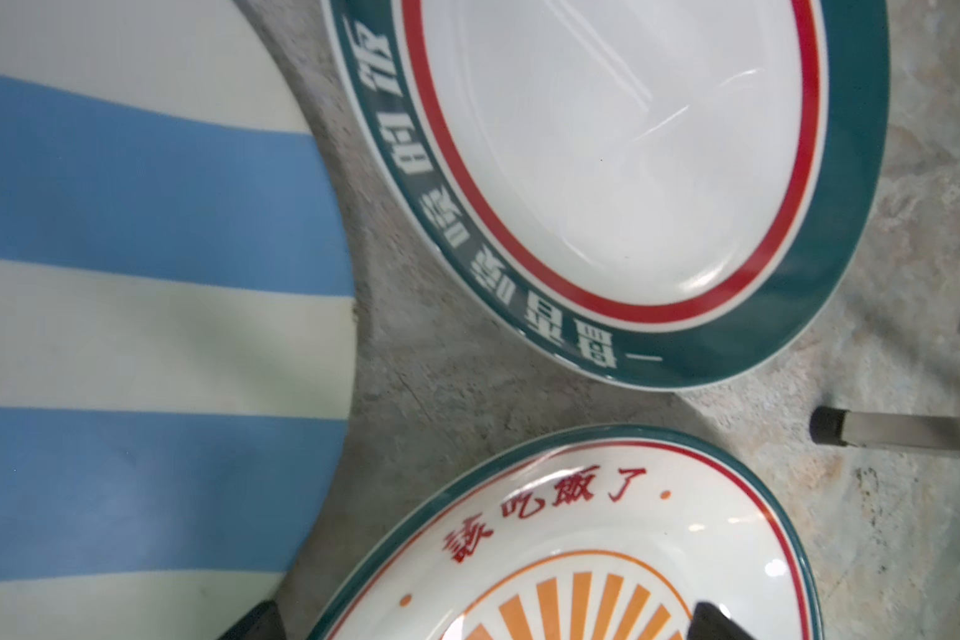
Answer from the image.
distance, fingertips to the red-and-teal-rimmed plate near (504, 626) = 4 cm
